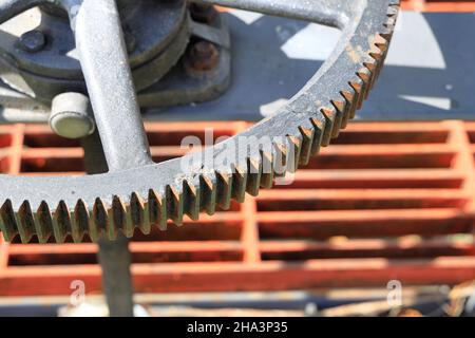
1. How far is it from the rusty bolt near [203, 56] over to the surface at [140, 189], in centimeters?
The distance is about 23.1 cm.
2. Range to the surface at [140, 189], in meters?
I'd say 0.889 m.
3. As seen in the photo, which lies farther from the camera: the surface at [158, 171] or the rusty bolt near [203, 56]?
The rusty bolt near [203, 56] is the more distant one.
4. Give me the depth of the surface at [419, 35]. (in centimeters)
Around 113.0 cm.
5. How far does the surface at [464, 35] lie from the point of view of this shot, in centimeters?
The depth is 112.4 cm.
